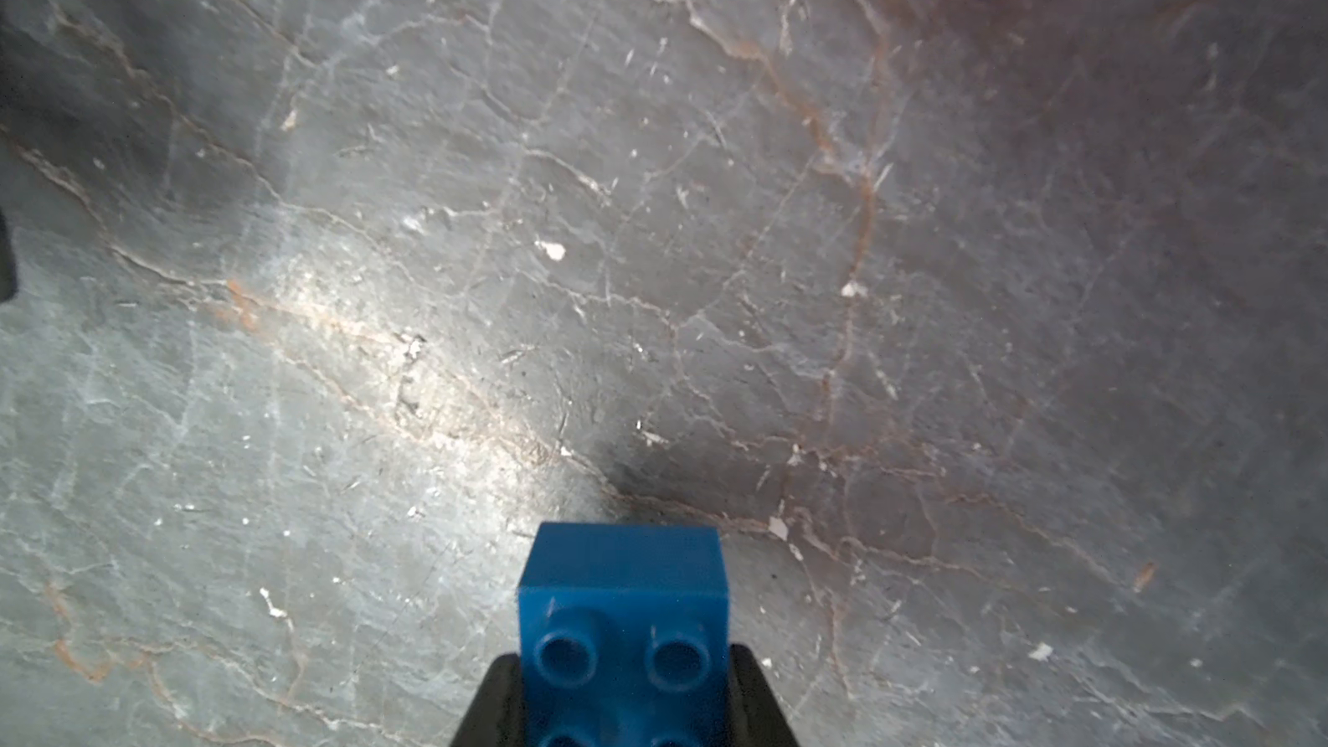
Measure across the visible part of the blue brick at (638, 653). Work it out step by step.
Real span ≈ 3.1 cm
Endpoints: (521, 649), (726, 656)
Span in the image = √((726 − 521)² + (656 − 649)²) = 205 px
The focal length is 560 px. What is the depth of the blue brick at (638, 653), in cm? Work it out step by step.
Depth = focal length × real span / span in the image = 560 × 3.1 / 205 = 8.5 cm
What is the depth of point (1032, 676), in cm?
12.5
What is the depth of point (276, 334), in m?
0.12
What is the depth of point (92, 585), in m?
0.14
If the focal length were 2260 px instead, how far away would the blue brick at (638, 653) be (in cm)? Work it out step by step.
Depth = focal length × real span / span in the image = 2260 × 3.1 / 205 = 34.2 cm
